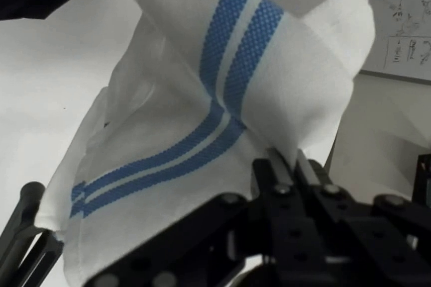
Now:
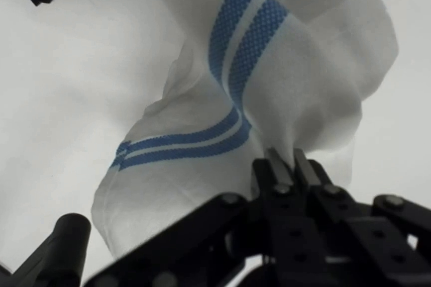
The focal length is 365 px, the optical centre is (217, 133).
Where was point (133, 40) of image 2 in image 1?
[34, 65]
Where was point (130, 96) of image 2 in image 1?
[44, 109]
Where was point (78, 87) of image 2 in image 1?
[0, 112]
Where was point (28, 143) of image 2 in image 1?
out of view
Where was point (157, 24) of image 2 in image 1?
[49, 49]
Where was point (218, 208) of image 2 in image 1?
on the gripper
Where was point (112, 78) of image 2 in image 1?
[26, 98]
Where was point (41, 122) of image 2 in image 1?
out of view
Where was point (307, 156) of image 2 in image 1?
moved
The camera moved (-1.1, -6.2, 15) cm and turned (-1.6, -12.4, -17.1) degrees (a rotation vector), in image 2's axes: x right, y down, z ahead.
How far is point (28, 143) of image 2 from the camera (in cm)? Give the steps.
Same point in image 1: out of view, so can't triangulate
Depth: about 40.4 cm
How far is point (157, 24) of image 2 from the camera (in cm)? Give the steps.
Same point in image 1: (49, 49)
Lens distortion: small
With the camera's turn undone = (49, 49) rotated by (1.6, 12.4, 17.1) degrees = (166, 12)
Parallax in y = 12 - 24 = -12 px
Pixels from centre = 12 - 133 = -121 px
Depth = (focal length * move down - pixels from centre * move ahead) / parallax = (365 * (-6.2) - (-121) * 15) / (-12) = (-2263 - (-1815)) / (-12) = -448 / (-12) = 37.3 cm
